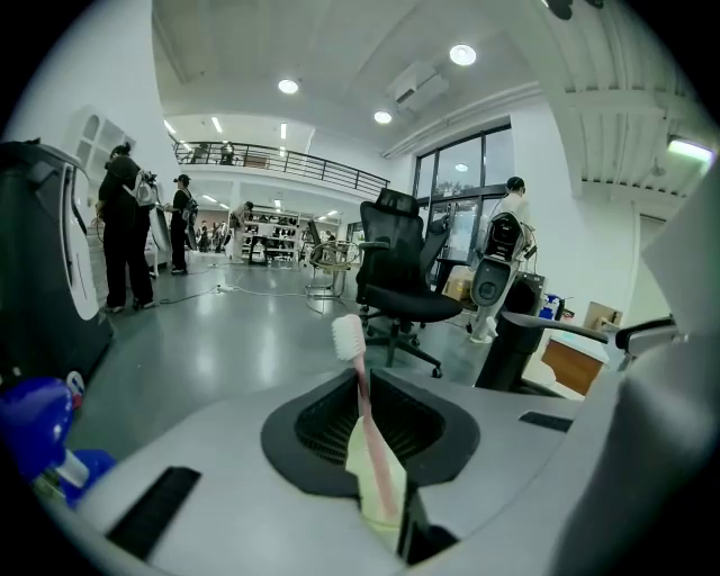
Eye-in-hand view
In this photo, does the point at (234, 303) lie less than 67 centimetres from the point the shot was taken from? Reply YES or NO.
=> NO.
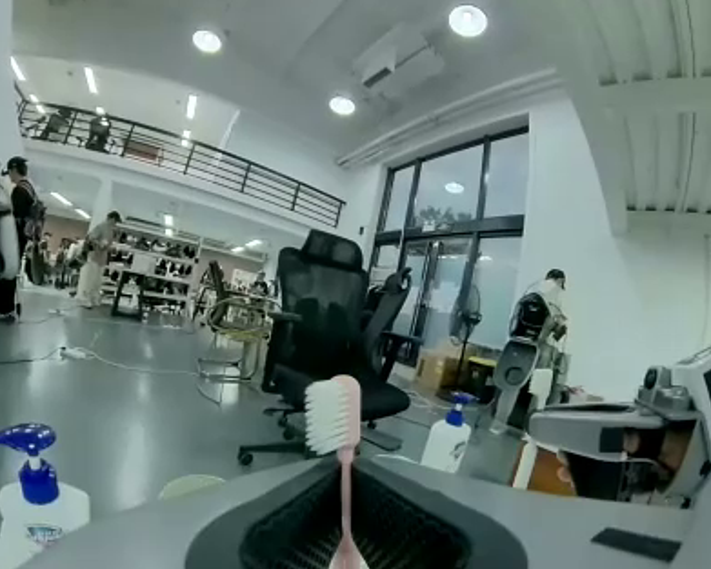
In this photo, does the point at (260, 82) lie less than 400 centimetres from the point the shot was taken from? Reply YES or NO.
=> NO.
